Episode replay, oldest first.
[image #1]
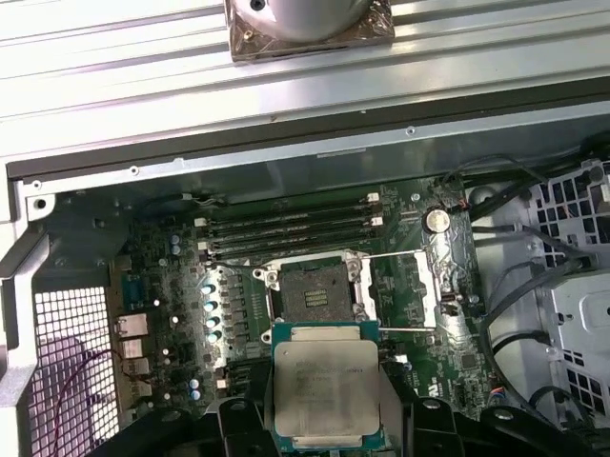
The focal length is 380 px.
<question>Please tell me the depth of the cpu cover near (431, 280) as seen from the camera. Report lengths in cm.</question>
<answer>32.5 cm</answer>
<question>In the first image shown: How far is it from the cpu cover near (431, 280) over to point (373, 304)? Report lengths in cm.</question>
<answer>5.6 cm</answer>
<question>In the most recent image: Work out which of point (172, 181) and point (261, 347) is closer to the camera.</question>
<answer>point (172, 181)</answer>
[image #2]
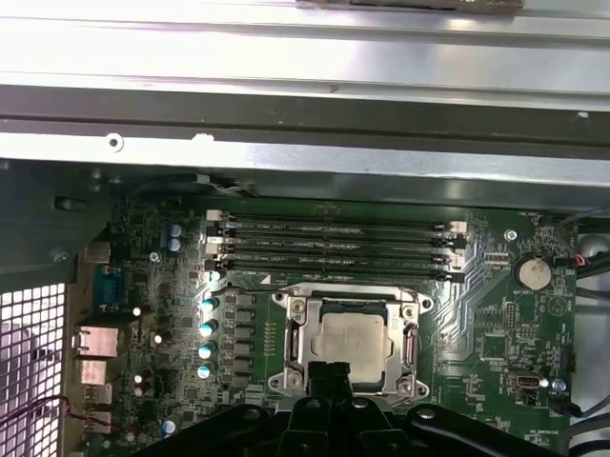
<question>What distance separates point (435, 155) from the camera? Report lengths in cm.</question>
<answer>9.4 cm</answer>
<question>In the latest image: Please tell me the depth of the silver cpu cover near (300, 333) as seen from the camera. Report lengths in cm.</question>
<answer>23.5 cm</answer>
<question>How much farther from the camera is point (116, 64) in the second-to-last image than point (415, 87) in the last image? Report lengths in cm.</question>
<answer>10.3 cm</answer>
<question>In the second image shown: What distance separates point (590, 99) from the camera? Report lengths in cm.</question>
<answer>26.7 cm</answer>
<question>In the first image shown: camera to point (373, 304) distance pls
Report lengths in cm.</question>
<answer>31.7 cm</answer>
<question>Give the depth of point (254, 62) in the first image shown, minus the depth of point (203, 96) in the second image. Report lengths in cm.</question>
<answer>27.7 cm</answer>
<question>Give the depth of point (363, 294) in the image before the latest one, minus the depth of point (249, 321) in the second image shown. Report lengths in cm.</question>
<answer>8.2 cm</answer>
